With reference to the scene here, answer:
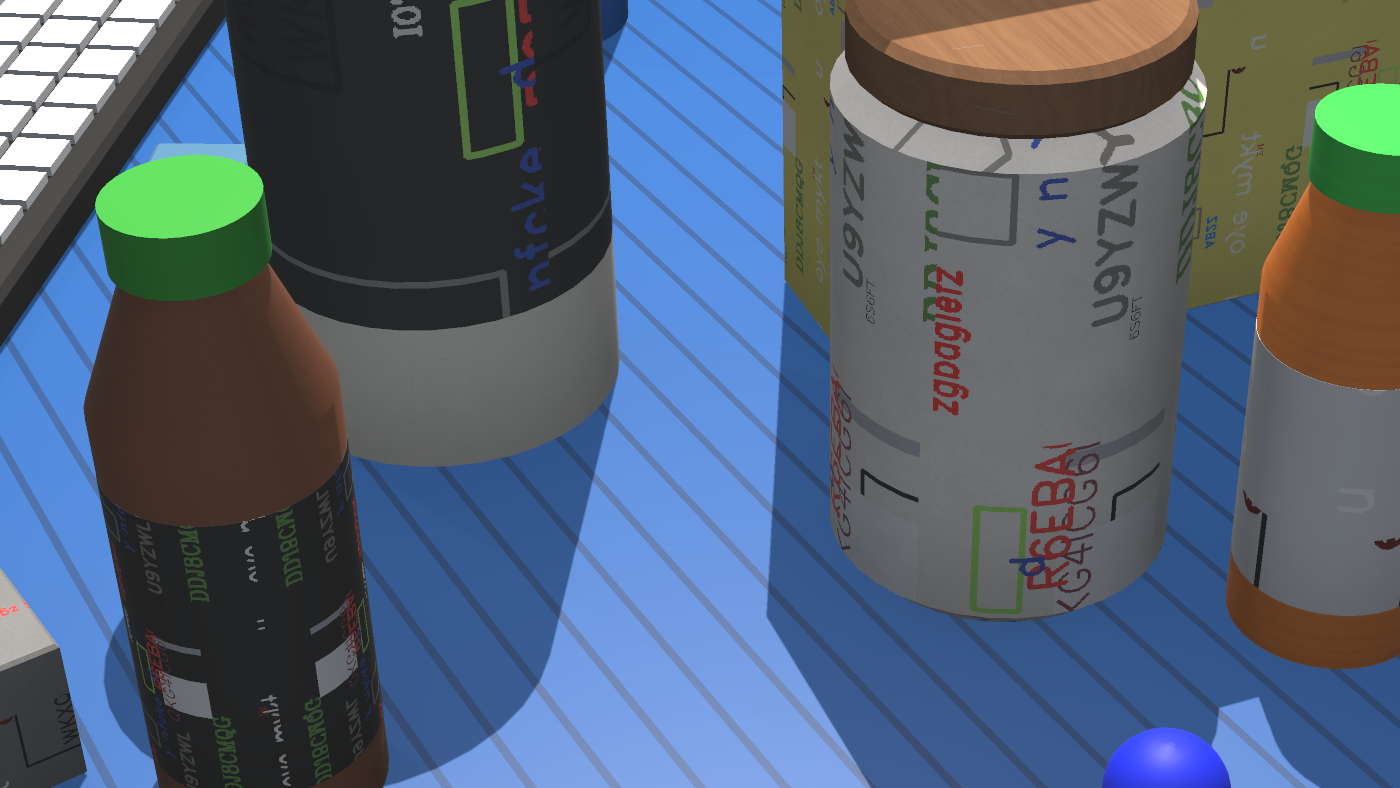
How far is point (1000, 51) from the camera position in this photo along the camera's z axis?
500 millimetres

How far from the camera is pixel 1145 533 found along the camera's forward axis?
56.8 centimetres

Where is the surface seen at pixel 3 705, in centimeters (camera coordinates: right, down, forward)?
(-14.2, 6.3, 51.7)

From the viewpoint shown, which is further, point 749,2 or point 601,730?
point 749,2

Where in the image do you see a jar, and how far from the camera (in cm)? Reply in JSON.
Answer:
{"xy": [1009, 294], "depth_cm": 51.6}

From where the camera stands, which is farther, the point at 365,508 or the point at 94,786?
the point at 365,508

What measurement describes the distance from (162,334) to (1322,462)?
237 mm

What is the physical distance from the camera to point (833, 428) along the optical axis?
574mm

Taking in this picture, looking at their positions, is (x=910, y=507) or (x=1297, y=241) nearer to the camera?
(x=1297, y=241)

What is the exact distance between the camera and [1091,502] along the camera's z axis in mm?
549

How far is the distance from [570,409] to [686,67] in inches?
7.80

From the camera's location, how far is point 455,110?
573 mm

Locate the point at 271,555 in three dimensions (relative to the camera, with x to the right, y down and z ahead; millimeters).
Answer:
(-80, 30, 478)

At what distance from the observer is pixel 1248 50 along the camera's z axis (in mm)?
636

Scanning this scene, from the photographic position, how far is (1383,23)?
646 millimetres

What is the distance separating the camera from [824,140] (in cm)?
63.7

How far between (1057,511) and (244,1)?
21.4 centimetres

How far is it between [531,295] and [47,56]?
0.249 m
